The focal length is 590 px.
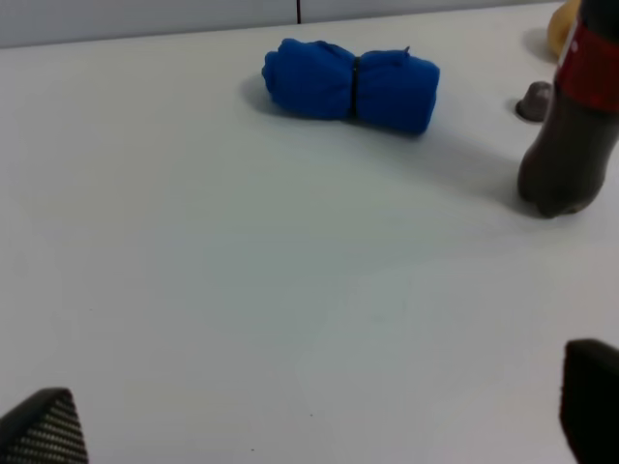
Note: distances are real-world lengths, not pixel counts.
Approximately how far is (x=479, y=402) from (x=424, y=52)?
1.361 ft

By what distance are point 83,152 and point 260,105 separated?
0.572ft

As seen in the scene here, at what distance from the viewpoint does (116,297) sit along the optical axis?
43.7 cm

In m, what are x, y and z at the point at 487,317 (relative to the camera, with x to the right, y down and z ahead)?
(0.130, 0.064, 0.428)

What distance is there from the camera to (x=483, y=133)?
566 mm

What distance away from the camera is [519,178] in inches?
19.61

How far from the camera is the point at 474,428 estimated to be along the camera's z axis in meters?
0.373

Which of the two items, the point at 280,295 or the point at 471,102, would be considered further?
the point at 471,102

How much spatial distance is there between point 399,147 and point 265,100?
0.489 ft

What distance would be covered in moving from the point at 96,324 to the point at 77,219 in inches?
4.24

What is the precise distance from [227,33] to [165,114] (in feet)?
0.531

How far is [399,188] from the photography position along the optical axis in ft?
1.696

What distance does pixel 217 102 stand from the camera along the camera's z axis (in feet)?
1.960

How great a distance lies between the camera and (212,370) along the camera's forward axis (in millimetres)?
398

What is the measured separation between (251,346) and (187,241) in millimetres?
113

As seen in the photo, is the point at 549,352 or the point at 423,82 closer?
the point at 549,352

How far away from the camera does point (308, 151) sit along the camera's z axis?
0.549 metres

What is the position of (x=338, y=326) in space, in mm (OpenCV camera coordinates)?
(22, 70, 422)

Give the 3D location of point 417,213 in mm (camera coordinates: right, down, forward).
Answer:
(92, -13, 497)

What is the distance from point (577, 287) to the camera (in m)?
0.446

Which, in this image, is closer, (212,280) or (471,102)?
(212,280)
